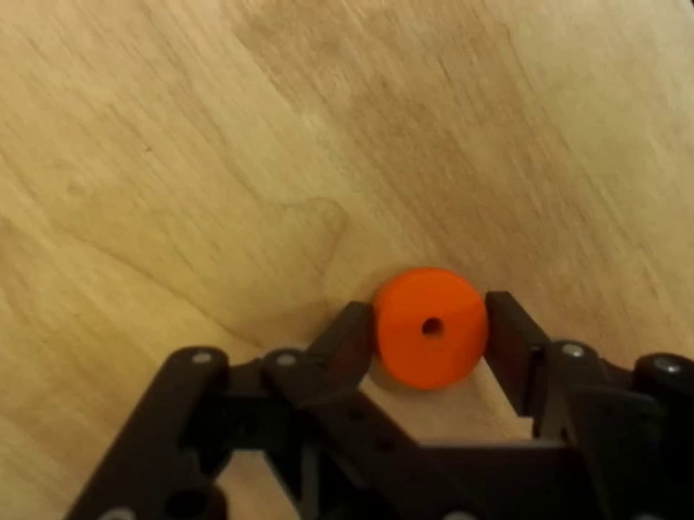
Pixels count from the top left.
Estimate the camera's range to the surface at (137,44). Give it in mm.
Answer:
137 mm
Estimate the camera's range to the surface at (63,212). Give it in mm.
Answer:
134 mm
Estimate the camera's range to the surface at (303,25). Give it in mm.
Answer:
152 mm
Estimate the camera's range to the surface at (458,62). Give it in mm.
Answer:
170 mm
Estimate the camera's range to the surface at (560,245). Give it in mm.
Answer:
189 mm
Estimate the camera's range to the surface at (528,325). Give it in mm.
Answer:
143 mm
